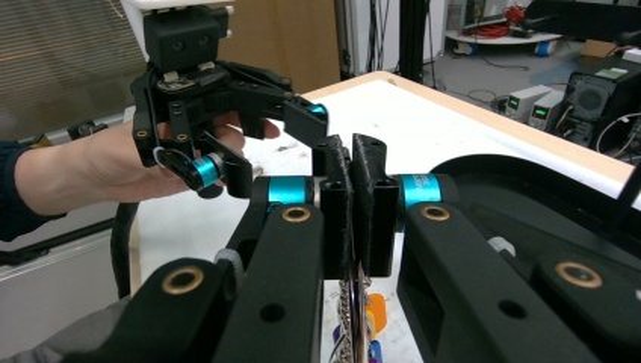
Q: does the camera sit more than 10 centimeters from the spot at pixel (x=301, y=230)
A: No.
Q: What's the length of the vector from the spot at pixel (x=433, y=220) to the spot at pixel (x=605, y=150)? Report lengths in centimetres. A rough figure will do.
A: That's roughly 177 centimeters.
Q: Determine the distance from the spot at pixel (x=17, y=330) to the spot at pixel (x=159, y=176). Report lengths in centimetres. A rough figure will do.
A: 130 centimeters
